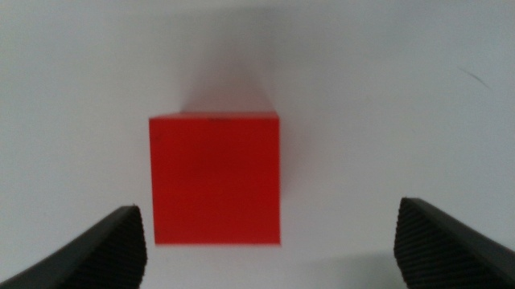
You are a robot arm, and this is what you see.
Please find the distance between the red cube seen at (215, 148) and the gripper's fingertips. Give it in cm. Around 4.0 cm
